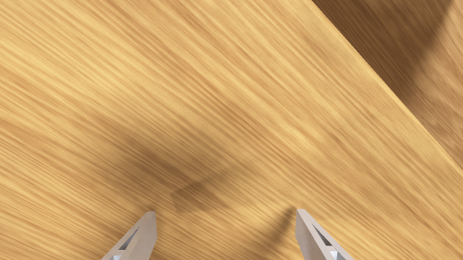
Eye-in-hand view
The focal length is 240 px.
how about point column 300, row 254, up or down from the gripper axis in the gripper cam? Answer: down
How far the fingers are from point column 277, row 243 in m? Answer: ~0.041 m
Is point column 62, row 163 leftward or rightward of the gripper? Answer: left
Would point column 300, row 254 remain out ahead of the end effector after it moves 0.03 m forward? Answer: nope
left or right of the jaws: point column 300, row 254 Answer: right
